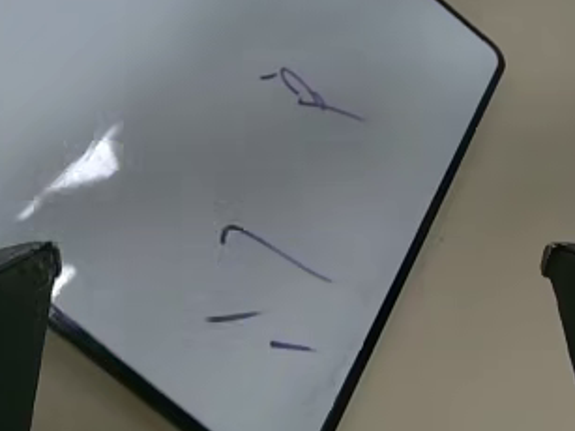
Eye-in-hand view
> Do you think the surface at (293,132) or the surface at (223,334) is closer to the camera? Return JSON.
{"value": "surface at (223,334)"}
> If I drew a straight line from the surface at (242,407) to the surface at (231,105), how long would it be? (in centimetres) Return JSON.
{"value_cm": 11.7}
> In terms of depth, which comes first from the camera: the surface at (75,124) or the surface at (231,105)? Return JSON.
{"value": "surface at (75,124)"}
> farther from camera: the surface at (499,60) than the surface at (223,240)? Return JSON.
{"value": true}
